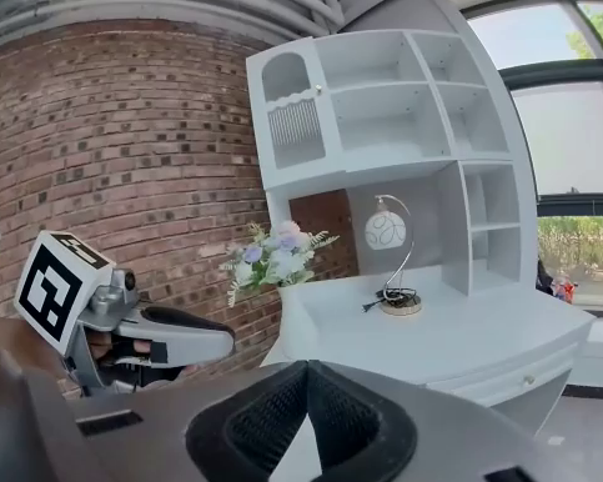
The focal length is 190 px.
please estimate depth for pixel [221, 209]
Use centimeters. Close to 84.6 centimeters.
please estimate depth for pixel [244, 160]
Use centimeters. Close to 93.9 centimeters.
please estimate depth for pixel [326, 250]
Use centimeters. Close to 124.7 centimeters.
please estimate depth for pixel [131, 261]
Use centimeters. Close to 59.0 centimeters.
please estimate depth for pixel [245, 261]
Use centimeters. Close to 38.4 centimeters.
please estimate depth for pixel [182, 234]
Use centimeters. Close to 72.8 centimeters.
